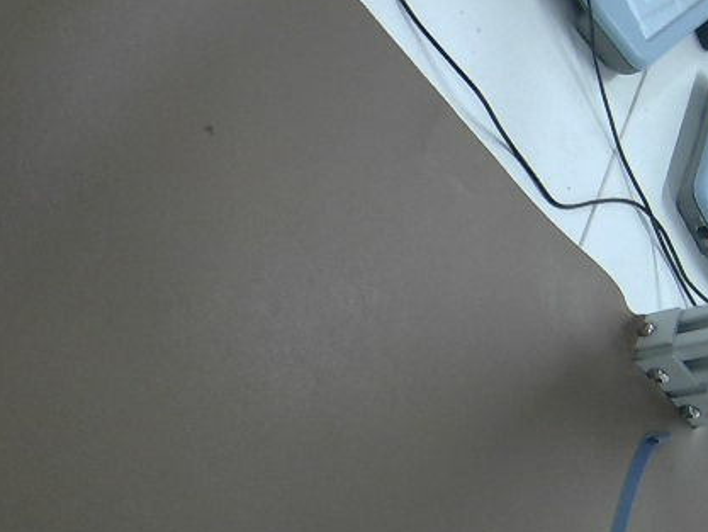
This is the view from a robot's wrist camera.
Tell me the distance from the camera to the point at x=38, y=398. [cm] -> Seen from the camera, the point at x=38, y=398 lies at a depth of 23.3 centimetres.
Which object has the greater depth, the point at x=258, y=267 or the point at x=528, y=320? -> Of the point at x=258, y=267 and the point at x=528, y=320, the one sitting further away is the point at x=528, y=320.
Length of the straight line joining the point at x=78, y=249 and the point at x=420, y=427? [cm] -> The point at x=78, y=249 and the point at x=420, y=427 are 15.7 centimetres apart.
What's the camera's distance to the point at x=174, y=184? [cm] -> The camera depth at the point at x=174, y=184 is 28.5 centimetres.
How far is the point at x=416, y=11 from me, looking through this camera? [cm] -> The distance between the lens and the point at x=416, y=11 is 57.3 centimetres.
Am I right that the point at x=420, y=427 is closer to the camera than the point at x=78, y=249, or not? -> no
